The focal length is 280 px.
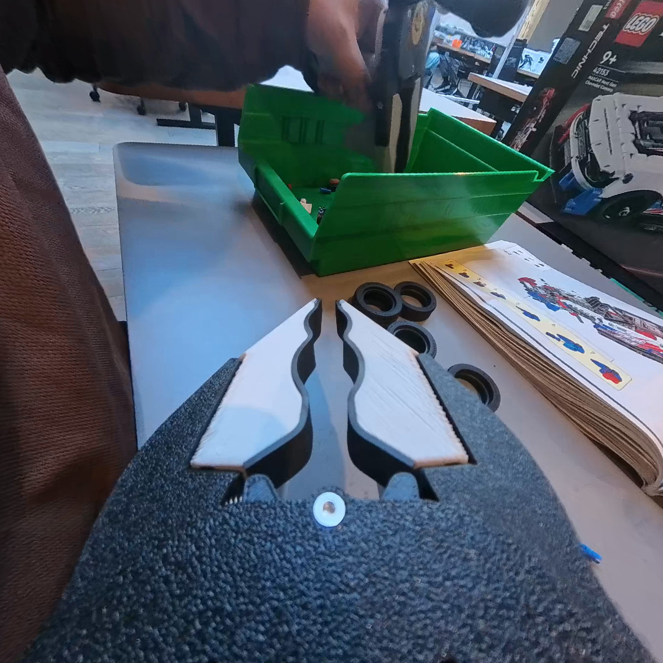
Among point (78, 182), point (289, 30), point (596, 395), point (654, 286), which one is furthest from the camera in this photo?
point (78, 182)

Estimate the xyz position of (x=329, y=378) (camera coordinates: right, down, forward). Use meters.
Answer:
(-0.001, 0.035, 0.206)

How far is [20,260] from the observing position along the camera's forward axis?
4.59 inches

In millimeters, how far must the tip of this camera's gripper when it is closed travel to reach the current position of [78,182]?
2040

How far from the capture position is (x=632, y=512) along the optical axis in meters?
0.186

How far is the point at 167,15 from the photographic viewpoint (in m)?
0.232

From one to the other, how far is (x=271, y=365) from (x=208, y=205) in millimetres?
302

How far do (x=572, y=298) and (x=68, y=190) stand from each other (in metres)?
2.063

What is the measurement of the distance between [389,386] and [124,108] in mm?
3208

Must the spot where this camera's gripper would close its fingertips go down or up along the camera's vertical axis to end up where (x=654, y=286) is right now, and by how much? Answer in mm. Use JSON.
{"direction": "up", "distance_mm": 51}

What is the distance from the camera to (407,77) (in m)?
0.262

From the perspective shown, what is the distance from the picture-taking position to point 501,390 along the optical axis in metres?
0.231

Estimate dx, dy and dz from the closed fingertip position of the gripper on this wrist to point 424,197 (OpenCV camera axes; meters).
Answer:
(0.082, -0.104, 0.092)

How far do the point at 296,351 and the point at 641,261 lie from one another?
1.888 ft

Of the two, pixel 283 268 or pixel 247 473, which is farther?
pixel 283 268

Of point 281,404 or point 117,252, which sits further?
point 117,252

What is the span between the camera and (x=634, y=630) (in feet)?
0.477

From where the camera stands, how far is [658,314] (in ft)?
1.191

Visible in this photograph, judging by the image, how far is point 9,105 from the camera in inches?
5.63

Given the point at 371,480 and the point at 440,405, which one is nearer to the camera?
the point at 440,405

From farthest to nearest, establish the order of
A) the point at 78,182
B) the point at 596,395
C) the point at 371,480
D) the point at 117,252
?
the point at 78,182, the point at 117,252, the point at 596,395, the point at 371,480

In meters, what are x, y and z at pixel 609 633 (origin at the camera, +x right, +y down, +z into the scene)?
(0.041, 0.045, 0.041)

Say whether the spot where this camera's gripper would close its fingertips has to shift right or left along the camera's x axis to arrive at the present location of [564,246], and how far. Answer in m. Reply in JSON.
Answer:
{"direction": "right", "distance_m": 0.381}

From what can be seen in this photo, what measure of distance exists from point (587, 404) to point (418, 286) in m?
0.162

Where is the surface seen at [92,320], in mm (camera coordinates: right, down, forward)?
(-132, -6, 153)

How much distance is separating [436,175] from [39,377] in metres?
0.279

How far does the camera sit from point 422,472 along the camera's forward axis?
2.46 inches
